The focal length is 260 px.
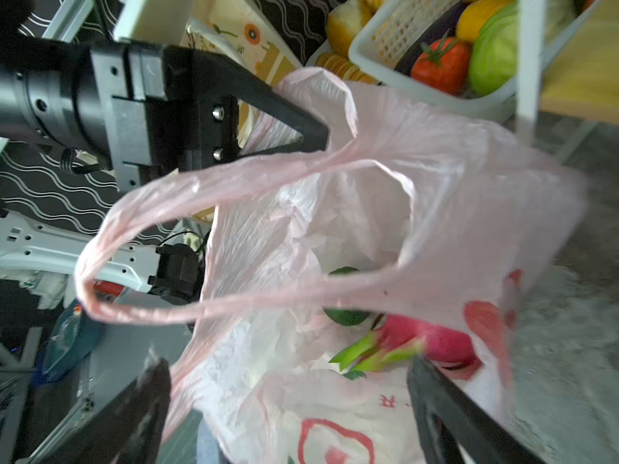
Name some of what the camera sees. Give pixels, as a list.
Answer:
- blurred dragon fruit (430,342)
- pink bag (334,225)

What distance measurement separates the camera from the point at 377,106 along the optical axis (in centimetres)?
15.4

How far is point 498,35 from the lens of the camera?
0.980ft

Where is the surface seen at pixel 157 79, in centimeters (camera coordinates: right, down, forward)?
(-6.4, -6.0, 10.2)

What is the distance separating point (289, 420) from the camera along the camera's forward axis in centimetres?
19.9

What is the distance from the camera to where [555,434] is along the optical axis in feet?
0.802

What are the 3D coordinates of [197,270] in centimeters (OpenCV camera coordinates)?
(-19.6, 6.1, 43.5)

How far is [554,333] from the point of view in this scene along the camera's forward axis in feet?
0.874

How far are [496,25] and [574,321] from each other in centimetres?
30.2

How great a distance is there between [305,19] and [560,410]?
0.736 meters

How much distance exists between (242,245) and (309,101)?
0.093 m

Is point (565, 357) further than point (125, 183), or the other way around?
point (565, 357)

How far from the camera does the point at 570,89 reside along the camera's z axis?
18.3cm

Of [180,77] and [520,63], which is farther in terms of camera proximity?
[520,63]

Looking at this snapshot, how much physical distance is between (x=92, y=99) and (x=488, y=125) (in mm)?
221

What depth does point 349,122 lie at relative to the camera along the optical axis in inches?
5.79

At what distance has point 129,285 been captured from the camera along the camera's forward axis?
1.254 feet
